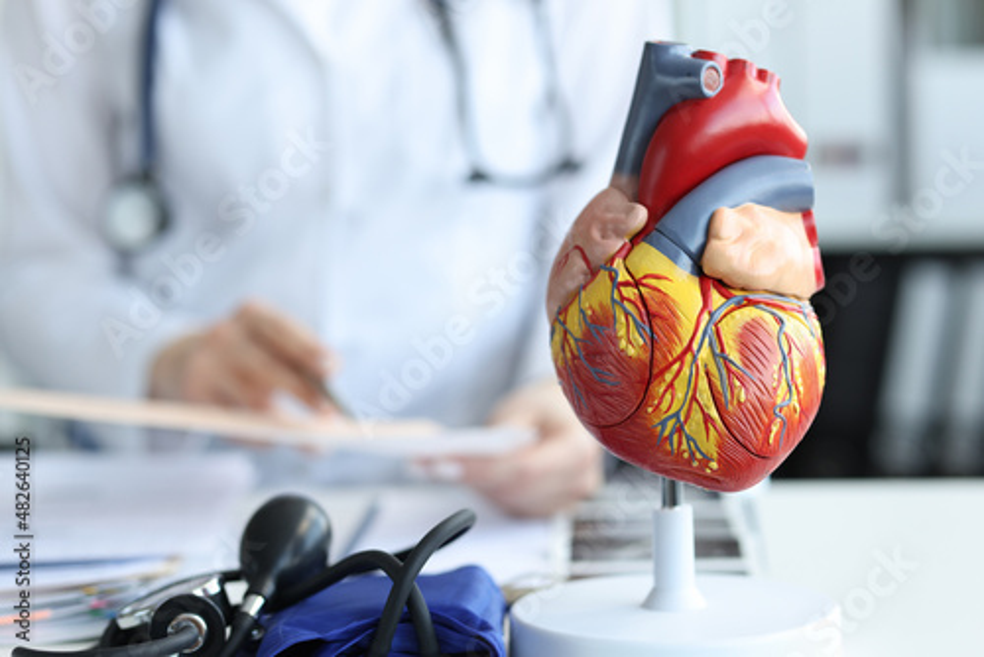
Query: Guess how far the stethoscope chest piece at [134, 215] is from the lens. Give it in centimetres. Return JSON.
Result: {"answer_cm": 88.3}
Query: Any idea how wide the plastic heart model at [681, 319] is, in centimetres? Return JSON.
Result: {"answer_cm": 8.3}
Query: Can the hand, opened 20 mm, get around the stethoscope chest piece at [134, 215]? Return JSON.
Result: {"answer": false}
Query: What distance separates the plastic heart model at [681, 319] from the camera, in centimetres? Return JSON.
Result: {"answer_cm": 50.3}
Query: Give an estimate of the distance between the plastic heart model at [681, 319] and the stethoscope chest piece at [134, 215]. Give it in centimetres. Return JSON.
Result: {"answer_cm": 46.3}
